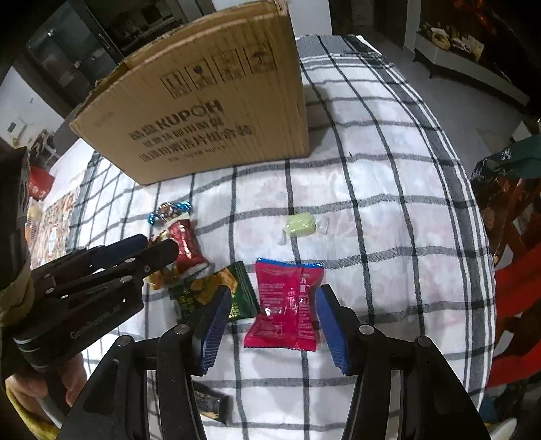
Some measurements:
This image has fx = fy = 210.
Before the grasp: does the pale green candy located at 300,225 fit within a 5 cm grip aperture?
yes

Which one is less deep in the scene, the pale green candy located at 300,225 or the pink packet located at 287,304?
The pink packet, it seems.

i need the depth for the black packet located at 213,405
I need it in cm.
Around 14.2 cm.

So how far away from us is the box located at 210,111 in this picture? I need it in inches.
Looks like 5.6 in.

